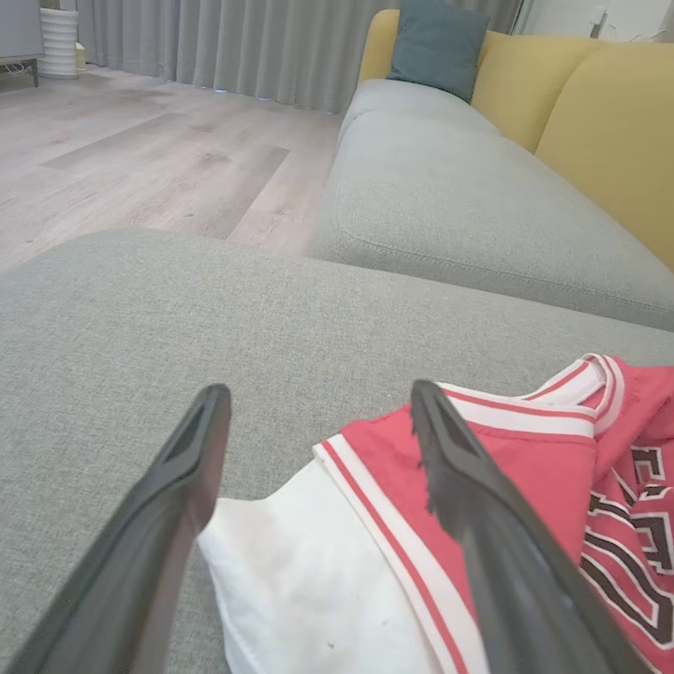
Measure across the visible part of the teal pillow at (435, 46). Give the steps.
Actual span ≈ 42.9 cm
Endpoints: (397, 39), (479, 56)
Span in the image = √((479 - 397)² + (56 - 39)²) = 84 px
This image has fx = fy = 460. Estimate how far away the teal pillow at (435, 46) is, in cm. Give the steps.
Distance from the camera = focal length · actual span / span in the image = 460 · 42.9 / 84 = 234.9 cm
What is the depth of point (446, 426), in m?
0.088
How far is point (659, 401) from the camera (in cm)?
23.2
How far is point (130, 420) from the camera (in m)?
0.230
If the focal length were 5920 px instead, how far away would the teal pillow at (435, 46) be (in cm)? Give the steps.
Distance from the camera = focal length · actual span / span in the image = 5920 · 42.9 / 84 = 3023.4 cm
